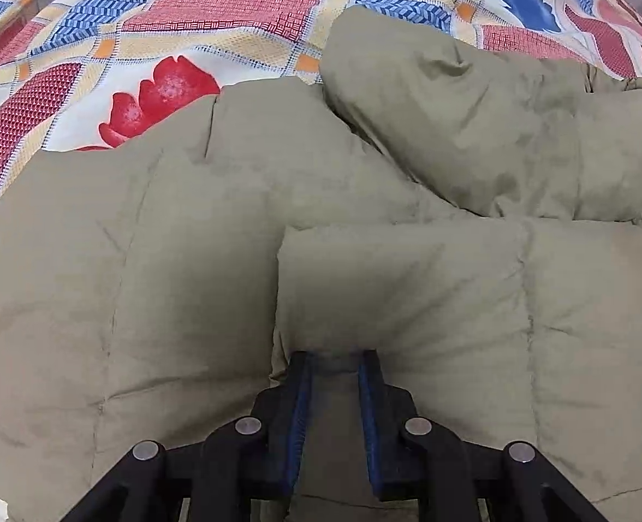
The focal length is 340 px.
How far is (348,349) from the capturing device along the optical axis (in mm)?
109

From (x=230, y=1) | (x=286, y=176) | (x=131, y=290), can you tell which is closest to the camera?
(x=131, y=290)

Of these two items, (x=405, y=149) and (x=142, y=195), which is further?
(x=405, y=149)

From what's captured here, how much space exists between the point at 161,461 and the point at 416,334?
84mm

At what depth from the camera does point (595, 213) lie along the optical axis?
135mm

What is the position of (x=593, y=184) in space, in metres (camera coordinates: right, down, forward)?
(0.141, -0.042, 0.129)

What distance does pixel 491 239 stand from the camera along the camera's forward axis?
11.2 cm

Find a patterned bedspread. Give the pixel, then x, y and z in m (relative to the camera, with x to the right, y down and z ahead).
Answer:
[233,6], at (-0.069, -0.197, 0.200)

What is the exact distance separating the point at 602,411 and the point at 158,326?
159 millimetres

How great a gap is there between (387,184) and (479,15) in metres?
0.242

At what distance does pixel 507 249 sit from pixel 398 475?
0.086 metres

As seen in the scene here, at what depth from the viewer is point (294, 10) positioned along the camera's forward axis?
203mm

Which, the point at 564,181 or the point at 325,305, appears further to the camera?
the point at 564,181

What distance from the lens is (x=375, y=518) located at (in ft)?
0.261

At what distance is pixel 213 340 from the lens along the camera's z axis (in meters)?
0.103

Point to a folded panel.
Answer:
(522, 295)

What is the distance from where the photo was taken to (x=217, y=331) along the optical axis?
0.341 feet

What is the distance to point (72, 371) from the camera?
0.089 meters

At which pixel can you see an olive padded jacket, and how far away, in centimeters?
(156, 295), 10.1 centimeters

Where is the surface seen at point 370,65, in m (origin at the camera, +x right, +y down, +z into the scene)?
(0.022, -0.091, 0.136)
